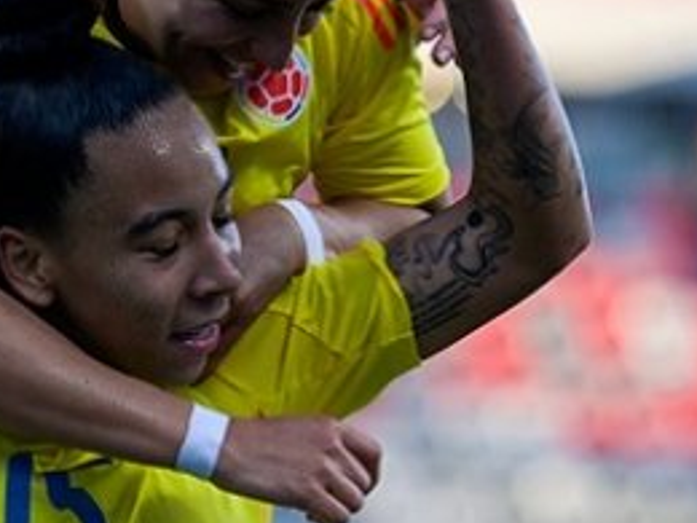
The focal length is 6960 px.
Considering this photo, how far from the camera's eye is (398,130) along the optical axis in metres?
7.96

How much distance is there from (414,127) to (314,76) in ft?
1.09

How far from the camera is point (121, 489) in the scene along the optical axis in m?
7.31

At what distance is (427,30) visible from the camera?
771 centimetres

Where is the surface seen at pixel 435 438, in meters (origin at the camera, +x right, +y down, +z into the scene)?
(0.37, 0.76, 29.89)

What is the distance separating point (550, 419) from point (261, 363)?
23135 mm

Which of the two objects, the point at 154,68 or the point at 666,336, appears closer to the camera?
the point at 154,68

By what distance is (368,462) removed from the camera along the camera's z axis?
690 centimetres

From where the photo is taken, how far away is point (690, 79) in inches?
1711

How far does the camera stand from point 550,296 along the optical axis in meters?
33.4

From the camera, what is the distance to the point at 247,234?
743 cm

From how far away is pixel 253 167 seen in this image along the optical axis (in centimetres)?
765

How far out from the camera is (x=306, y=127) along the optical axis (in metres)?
7.73

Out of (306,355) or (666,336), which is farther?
(666,336)

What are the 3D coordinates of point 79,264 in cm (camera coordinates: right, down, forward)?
(-27, 0, 709)

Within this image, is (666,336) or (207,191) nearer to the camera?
(207,191)

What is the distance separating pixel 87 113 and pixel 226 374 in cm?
54

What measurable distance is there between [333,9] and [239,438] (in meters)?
0.97

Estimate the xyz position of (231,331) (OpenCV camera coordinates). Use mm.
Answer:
(-124, 74, 7402)

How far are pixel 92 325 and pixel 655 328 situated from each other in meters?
25.7

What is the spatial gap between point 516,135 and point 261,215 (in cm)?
40
